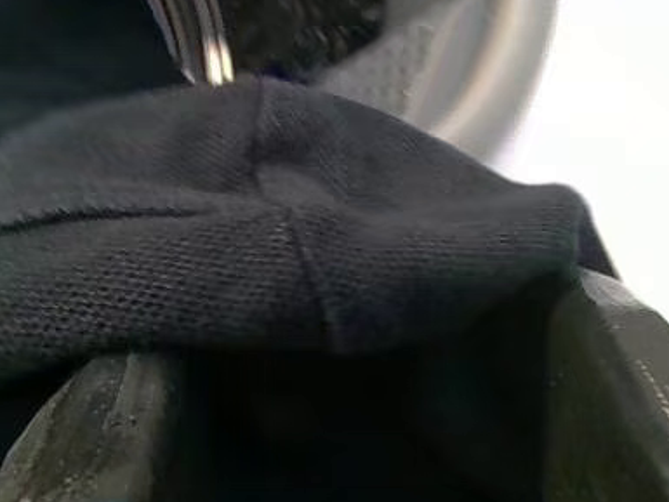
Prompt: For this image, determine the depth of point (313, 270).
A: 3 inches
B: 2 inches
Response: A

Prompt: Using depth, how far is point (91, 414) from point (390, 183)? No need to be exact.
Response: 2 inches

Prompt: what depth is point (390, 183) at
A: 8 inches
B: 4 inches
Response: B

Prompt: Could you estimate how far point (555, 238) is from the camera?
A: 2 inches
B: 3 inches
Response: B

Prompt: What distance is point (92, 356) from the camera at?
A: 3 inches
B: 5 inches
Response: A

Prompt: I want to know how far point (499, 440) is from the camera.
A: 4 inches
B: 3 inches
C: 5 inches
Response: A

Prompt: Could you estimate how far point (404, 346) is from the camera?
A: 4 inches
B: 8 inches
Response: A

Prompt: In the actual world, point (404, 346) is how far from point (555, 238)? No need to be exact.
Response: 1 inch

